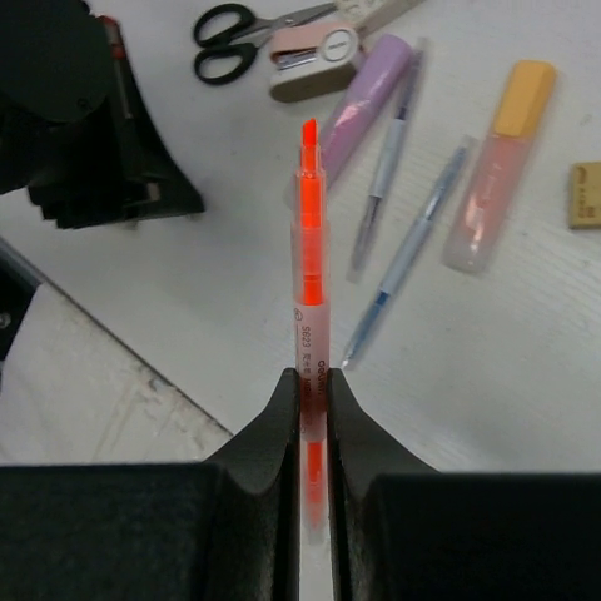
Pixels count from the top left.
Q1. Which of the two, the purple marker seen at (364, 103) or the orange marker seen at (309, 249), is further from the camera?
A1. the purple marker

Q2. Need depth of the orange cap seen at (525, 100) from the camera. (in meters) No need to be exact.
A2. 0.26m

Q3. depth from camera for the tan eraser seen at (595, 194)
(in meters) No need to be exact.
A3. 0.24m

